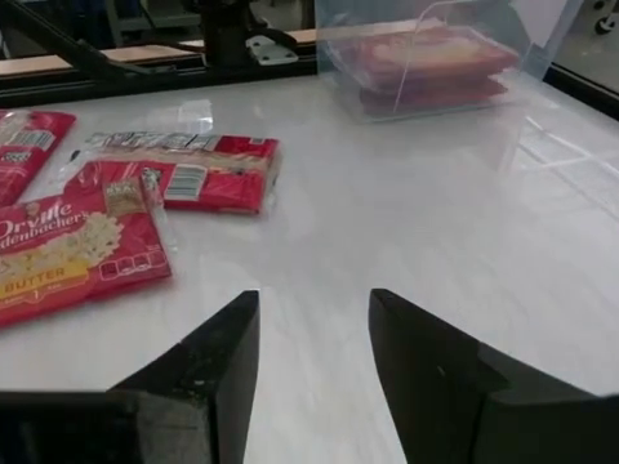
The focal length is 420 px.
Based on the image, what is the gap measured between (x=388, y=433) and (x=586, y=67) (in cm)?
327.1

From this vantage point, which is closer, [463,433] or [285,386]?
[463,433]

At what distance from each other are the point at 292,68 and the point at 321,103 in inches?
3.28

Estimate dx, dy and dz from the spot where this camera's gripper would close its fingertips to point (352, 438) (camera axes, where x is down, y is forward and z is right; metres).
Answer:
(0.076, 0.083, 0.019)

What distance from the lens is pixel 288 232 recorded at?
0.295 m

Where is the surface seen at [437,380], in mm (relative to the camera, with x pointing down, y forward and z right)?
(25, 73, 22)

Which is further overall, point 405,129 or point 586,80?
point 586,80

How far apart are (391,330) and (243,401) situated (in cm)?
3.5

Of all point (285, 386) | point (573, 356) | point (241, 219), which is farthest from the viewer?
point (241, 219)

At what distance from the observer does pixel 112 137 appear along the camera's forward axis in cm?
36.5

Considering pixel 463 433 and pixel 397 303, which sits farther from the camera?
pixel 397 303

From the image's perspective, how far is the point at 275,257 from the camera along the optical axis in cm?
27.6

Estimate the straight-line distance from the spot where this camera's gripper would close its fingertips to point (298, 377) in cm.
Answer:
11.8

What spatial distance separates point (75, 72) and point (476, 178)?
440 mm

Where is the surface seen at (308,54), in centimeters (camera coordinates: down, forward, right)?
(-21.9, 51.6, -0.2)

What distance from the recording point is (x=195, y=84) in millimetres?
468

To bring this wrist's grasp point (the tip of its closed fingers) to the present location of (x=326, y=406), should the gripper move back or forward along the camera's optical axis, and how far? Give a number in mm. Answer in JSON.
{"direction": "forward", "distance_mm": 93}

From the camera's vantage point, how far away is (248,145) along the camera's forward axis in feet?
1.180

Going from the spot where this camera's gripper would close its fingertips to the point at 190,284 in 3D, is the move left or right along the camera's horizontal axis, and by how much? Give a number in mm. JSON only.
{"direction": "left", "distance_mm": 75}

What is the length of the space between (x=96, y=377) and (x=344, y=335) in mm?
133

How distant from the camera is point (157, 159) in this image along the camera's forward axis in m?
0.329

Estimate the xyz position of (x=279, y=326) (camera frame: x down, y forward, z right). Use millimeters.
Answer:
(54, 235, -18)

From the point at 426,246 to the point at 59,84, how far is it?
16.74 inches

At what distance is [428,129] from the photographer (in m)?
0.414

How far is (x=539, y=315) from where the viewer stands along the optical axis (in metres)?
0.252

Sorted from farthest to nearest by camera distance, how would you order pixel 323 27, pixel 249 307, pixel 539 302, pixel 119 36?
pixel 119 36 > pixel 323 27 > pixel 539 302 > pixel 249 307

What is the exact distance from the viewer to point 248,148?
13.92 inches
